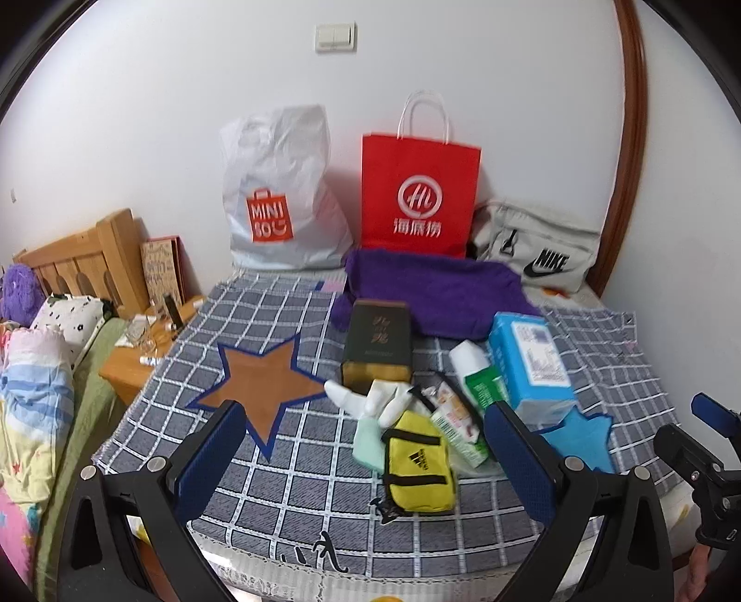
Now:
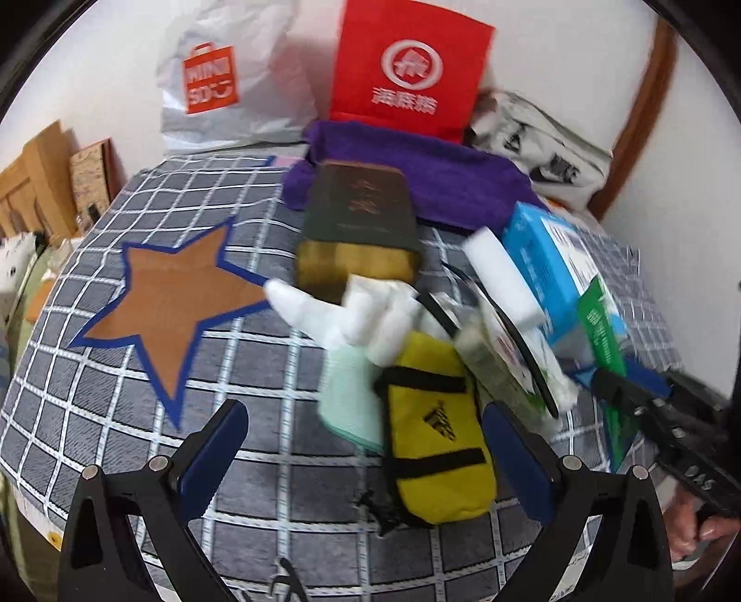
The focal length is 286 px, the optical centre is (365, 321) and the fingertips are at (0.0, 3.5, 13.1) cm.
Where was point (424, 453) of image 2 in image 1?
[407, 474]
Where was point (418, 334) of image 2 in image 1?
[408, 412]
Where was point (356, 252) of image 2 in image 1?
[376, 366]
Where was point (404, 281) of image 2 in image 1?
[404, 381]
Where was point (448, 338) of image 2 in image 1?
[429, 414]
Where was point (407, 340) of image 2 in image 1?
[400, 415]
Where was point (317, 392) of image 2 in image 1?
[353, 444]
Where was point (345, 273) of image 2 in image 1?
[371, 377]
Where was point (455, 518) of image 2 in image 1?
[423, 511]
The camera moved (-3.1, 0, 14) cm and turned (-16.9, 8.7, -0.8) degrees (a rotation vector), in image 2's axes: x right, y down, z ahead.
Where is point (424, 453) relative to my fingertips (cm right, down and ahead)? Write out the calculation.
Match in image 1: (407, 474)
Lens distortion: too large to triangulate
Depth ≈ 13.3 cm
Right of the camera ≈ 3.0 cm
Down from the camera ≈ 6.7 cm
Offset = (right, down, depth) - fingertips = (3.0, 6.7, 13.3) - (0.0, 3.5, 13.1) = (3.0, 3.2, 0.2) cm
If I closed now, would that point be between the fingertips? no
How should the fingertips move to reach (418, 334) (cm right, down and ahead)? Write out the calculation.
Match in image 1: (408, 412)
Lens distortion: too large to triangulate
Depth ≈ 15.9 cm
Right of the camera = (x - centre x) · depth / focal length = (418 - 365) · 15.9 / 286 = 2.9 cm
Down from the camera = (y - centre y) · depth / focal length = (334 - 321) · 15.9 / 286 = 0.7 cm
Offset = (right, down, depth) - fingertips = (2.9, 0.7, 15.9) - (0.0, 3.5, 13.1) = (2.9, -2.8, 2.8) cm
If I closed now, would that point be between the fingertips? no
